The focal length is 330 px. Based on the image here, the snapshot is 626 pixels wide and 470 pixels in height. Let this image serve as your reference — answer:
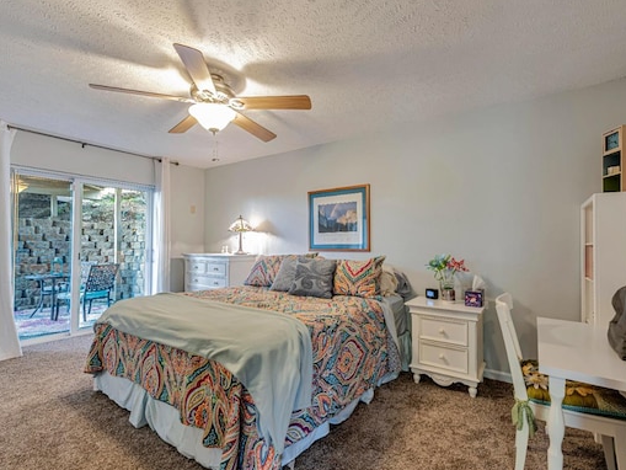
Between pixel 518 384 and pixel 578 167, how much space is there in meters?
1.84

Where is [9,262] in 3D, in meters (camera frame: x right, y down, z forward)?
(-3.02, 0.28, 3.43)

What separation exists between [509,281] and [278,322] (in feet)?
6.62

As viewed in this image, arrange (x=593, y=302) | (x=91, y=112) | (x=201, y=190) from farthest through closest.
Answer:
(x=201, y=190), (x=91, y=112), (x=593, y=302)

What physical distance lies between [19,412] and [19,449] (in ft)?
1.75

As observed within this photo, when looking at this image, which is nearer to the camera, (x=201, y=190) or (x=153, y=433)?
(x=153, y=433)

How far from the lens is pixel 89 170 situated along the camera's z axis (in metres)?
4.19

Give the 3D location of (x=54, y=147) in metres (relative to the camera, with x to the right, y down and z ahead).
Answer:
(-2.94, -1.00, 3.92)

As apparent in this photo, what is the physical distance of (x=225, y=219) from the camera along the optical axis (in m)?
5.06

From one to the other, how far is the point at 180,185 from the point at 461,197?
3972 mm

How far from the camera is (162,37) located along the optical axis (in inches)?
76.3

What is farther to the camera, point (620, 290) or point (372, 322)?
point (372, 322)

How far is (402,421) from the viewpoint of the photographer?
2.13m

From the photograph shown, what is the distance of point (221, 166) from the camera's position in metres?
5.11

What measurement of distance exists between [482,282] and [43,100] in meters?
3.95

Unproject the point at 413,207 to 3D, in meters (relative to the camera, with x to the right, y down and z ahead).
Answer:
(1.00, -0.27, 3.22)

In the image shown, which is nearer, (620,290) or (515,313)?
(620,290)

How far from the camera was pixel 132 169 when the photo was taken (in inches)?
180

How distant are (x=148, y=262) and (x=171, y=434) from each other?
132 inches

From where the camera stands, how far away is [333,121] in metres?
3.19

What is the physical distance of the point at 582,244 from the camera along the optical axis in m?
2.34

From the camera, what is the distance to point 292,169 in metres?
4.22

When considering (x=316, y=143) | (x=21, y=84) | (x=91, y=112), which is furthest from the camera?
(x=316, y=143)
